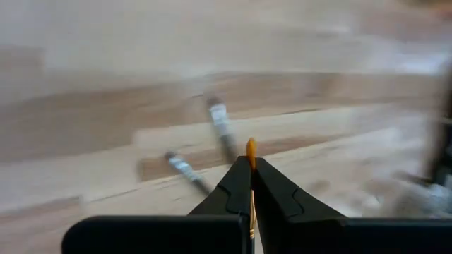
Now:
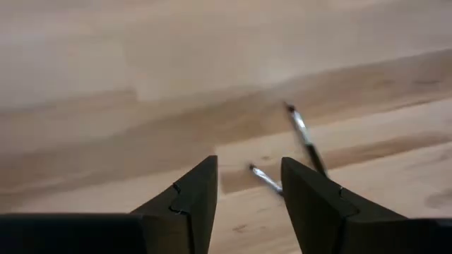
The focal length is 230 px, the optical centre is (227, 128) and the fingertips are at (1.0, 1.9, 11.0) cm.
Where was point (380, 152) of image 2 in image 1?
[279, 147]
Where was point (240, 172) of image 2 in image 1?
[159, 159]
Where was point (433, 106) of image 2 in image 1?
[318, 114]
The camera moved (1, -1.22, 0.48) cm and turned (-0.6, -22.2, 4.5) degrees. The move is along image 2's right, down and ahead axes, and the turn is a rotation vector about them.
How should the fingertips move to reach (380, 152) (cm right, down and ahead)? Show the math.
In image 1: (279, 147)
Lens distortion: small
Without the rotation = (279, 147) rotated by (0.6, 22.2, -4.5) degrees = (389, 139)
Shift in y = 139 - 152 = -13 px
Pixels from centre = 139 - 128 = 11 px
Depth = (focal length × move down - pixels from centre × move ahead) / shift = (230 × (-1.22) - 11 × 0.48) / (-13) = (-280.6 - 5.28) / (-13) = -285.88 / (-13) = 22.0 cm
Right of the camera ≈ 14.8 cm
Down from the camera ≈ 2.2 cm
From the fingertips = (right, down, depth) - fingertips = (14.8, 2.2, 22.0) - (1.0, 1.9, 11.0) = (13.8, 0.3, 11.0) cm
Would closing now pinch that exact spot? no
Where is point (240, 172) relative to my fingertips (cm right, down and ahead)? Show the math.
In image 1: (159, 159)
Lens distortion: small
Without the rotation = (159, 159) rotated by (0.6, 22.2, -4.5) degrees = (252, 157)
Shift in y = 157 - 172 = -15 px
Pixels from centre = 157 - 128 = 29 px
Depth = (focal length × move down - pixels from centre × move ahead) / shift = (230 × (-1.22) - 29 × 0.48) / (-15) = (-280.6 - 13.92) / (-15) = -294.52 / (-15) = 19.6 cm
Right of the camera = (x - centre x) × depth / focal length = (240 - 227) × 19.6 / 230 = 1.1 cm
Down from the camera = (y - centre y) × depth / focal length = (172 - 128) × 19.6 / 230 = 3.7 cm
From the fingertips = (right, down, depth) - fingertips = (1.1, 3.7, 19.6) - (1.0, 1.9, 11.0) = (0.1, 1.8, 8.6) cm
Would closing now pinch that exact spot? no
